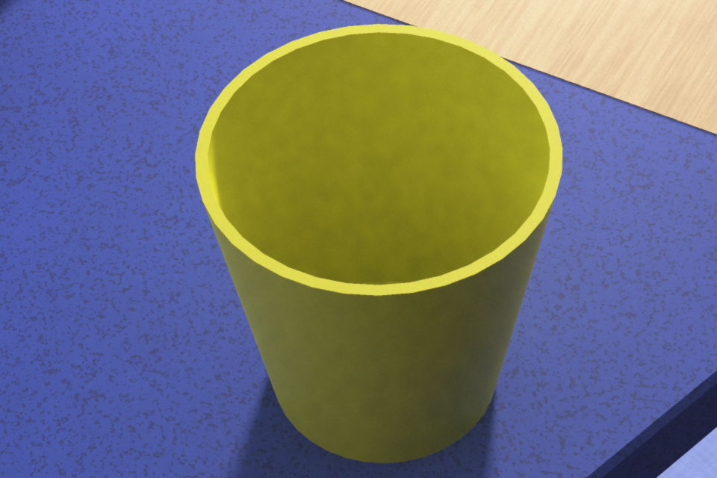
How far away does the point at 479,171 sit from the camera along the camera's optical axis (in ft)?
1.639

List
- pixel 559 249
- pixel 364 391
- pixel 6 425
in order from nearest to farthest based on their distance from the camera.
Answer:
pixel 364 391
pixel 6 425
pixel 559 249

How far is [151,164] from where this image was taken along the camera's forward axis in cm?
57.7

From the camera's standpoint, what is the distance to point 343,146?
507 millimetres

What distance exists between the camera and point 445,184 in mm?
511

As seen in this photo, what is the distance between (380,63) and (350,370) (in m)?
0.082

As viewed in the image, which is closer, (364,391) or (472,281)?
(472,281)

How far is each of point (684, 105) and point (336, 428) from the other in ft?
0.546

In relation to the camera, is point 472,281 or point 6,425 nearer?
point 472,281

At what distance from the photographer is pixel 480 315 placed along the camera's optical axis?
0.453 m

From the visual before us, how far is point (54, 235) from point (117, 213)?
0.77 inches

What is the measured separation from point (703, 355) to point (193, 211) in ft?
0.505

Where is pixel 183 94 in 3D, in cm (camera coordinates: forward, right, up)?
(59.5, -5.4, 4.5)

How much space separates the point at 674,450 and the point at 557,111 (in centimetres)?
11.6

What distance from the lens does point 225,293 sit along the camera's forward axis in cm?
54.4

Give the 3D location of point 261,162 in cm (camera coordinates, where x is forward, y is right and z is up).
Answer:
(49.2, -2.5, 2.0)

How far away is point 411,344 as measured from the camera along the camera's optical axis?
17.76 inches

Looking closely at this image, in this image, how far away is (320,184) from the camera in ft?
1.679

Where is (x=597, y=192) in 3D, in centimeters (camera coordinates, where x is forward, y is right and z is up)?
(56.5, 7.1, 1.4)

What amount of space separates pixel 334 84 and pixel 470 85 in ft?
0.117

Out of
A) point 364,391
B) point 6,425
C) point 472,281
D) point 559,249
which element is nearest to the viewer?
point 472,281

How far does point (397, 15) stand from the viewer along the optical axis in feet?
2.018
